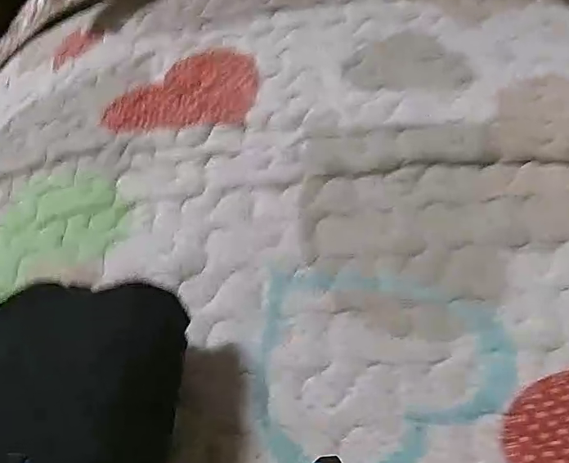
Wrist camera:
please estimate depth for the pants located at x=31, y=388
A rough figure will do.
Maybe 13 cm.
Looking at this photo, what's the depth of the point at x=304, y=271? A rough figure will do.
Maybe 20 cm.
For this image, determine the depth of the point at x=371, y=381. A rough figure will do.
Depth: 17 cm.
